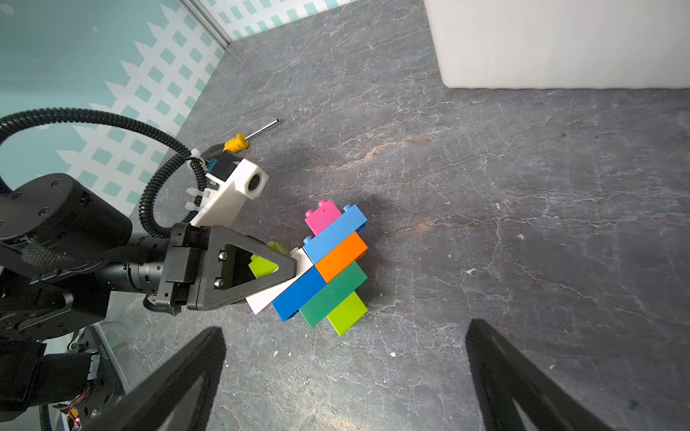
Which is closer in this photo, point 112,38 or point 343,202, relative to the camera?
point 343,202

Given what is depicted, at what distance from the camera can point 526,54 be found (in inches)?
8.32

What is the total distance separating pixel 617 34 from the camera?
0.17 m

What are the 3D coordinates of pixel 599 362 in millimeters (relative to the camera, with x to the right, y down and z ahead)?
(165, 92, 154)

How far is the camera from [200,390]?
0.269ft

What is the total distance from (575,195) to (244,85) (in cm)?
60.9

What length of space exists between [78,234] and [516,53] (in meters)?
0.39

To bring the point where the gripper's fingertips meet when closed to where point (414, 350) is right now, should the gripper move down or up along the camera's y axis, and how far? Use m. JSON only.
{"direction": "down", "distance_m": 0.061}

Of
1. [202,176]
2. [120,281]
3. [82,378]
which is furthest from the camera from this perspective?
[82,378]

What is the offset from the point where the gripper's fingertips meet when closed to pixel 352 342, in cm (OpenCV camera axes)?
(1.2, 6.8, 13.5)

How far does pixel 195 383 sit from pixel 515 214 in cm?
24.0

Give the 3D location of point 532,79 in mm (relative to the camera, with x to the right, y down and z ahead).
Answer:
(183, -114, 229)

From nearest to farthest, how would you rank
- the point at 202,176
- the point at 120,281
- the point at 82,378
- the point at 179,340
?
the point at 202,176
the point at 120,281
the point at 179,340
the point at 82,378

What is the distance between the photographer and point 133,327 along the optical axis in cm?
40.9

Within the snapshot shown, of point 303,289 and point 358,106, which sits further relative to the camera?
point 358,106

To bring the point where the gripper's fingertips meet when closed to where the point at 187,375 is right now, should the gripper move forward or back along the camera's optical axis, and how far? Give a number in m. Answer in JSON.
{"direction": "back", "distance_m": 0.020}

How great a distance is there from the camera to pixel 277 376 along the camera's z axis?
0.25 m

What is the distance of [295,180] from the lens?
35.5cm

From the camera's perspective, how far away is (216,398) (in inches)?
10.96

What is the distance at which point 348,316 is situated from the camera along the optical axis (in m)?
0.22

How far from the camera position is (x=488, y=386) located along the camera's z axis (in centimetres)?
8.3

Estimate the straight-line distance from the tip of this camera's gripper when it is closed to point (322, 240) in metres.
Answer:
0.12

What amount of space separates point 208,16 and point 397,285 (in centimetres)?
87.7

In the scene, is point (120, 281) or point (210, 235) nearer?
point (210, 235)

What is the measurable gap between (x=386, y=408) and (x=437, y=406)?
1.63 inches

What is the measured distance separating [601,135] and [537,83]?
69 millimetres

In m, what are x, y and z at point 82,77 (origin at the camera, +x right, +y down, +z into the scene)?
(-0.583, -0.276, 0.546)
